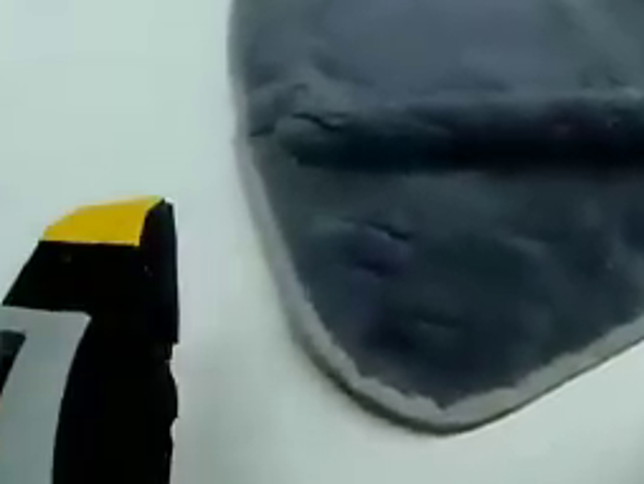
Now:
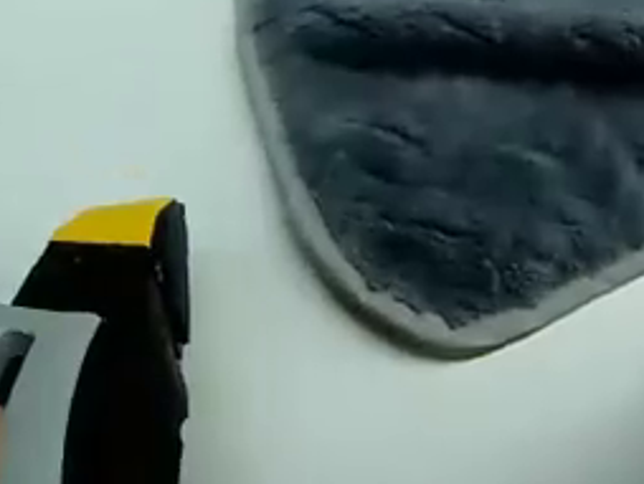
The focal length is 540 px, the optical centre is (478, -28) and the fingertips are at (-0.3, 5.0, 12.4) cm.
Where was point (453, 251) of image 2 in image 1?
[440, 338]
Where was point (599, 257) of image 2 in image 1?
[584, 334]
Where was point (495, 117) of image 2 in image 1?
[482, 207]
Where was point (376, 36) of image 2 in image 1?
[361, 140]
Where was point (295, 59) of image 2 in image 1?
[289, 165]
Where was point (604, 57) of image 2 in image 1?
[588, 140]
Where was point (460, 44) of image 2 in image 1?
[442, 142]
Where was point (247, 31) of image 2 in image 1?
[244, 141]
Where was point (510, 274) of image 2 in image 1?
[495, 357]
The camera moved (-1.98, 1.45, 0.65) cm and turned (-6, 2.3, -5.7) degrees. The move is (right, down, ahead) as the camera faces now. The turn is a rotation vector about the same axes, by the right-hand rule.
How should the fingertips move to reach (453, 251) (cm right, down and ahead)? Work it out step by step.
Match in image 1: (440, 338)
Lens distortion: too large to triangulate
Estimated depth ~ 13.3 cm
Right of the camera ~ -0.7 cm
Down from the camera ~ 7.6 cm
From the fingertips = (right, down, depth) - fingertips = (-0.7, 7.6, 13.3) - (-0.3, 5.0, 12.4) = (-0.4, 2.6, 0.9) cm
Is that point where the fingertips would close? no
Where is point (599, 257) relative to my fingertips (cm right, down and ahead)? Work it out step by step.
Match in image 1: (584, 334)
Lens distortion: significant, but it mostly cancels in the depth
With the camera's turn undone = (584, 334) rotated by (6, -2.3, 5.7) degrees = (525, 262)
Parallax in x = 525 - 599 = -74 px
Pixels from centre = 525 - 478 = 47 px
Depth = (focal length * move right - pixels from centre * move ahead) / parallax = (540 * (-1.98) - 47 * 0.65) / (-74) = (-1069.2 - 30.55) / (-74) = -1099.75 / (-74) = 14.9 cm
Right of the camera ~ 3.8 cm
Down from the camera ~ 8.9 cm
From the fingertips = (right, down, depth) - fingertips = (3.8, 8.9, 14.9) - (-0.3, 5.0, 12.4) = (4.1, 3.9, 2.5) cm
Is that point where the fingertips would close? no
